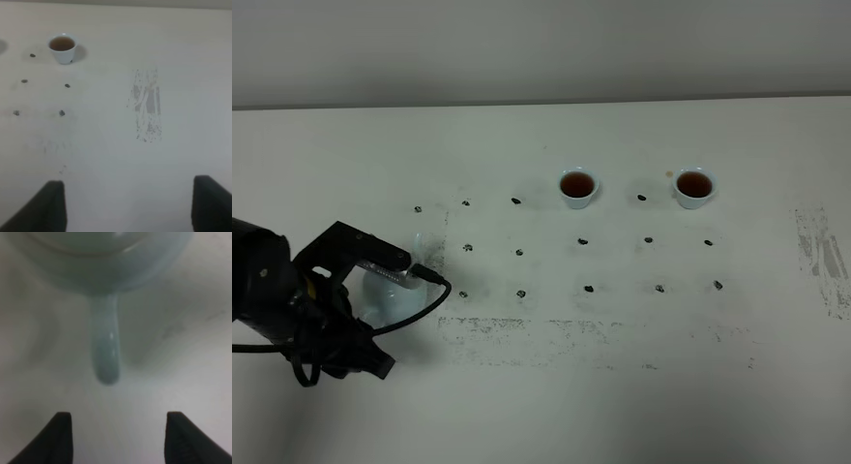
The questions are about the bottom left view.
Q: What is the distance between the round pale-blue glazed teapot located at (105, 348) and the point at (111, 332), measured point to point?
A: 1.0 centimeters
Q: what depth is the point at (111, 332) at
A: 16.2 centimeters
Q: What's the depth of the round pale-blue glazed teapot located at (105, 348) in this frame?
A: 16.4 centimeters
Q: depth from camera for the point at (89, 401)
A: 17.0 centimeters
